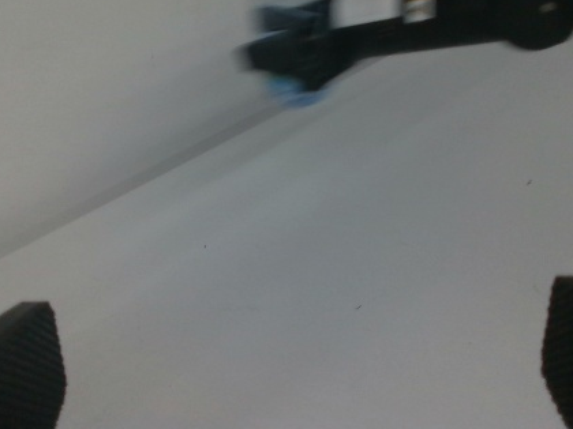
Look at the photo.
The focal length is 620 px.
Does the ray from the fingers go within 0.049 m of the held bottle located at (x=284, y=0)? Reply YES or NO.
YES
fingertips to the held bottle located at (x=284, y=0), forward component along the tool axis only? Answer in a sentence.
The axial distance from the jaws to the held bottle located at (x=284, y=0) is 38.6 cm.
